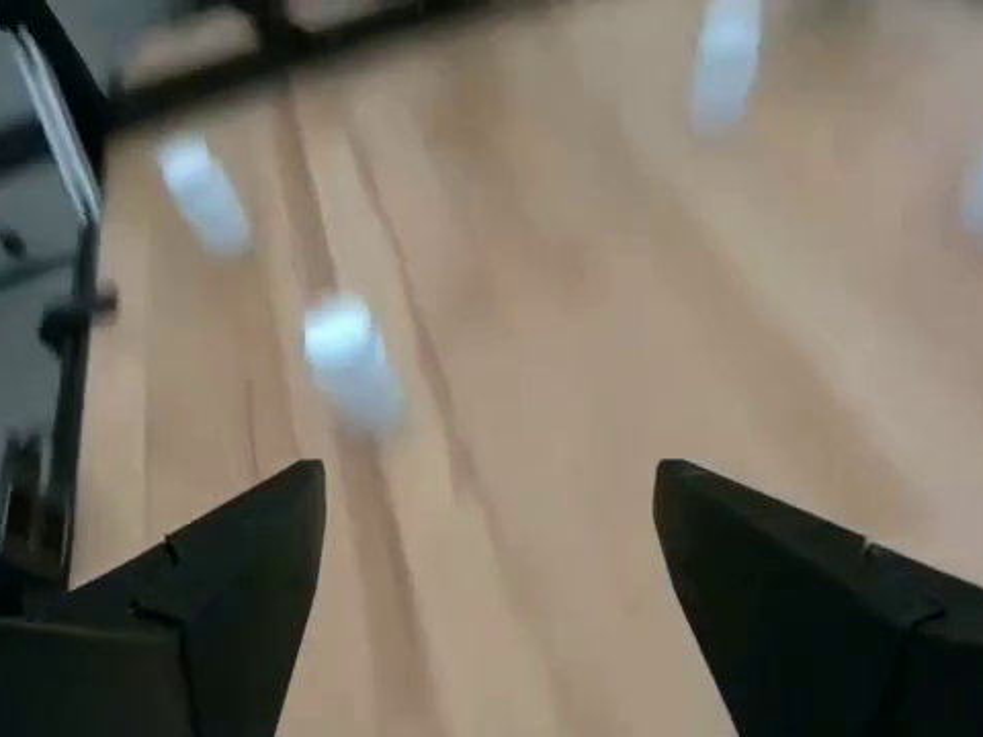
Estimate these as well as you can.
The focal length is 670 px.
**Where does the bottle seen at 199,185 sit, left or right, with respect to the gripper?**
left

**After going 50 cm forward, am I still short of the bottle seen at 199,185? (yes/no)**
no

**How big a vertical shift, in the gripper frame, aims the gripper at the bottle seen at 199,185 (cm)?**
1.5 up

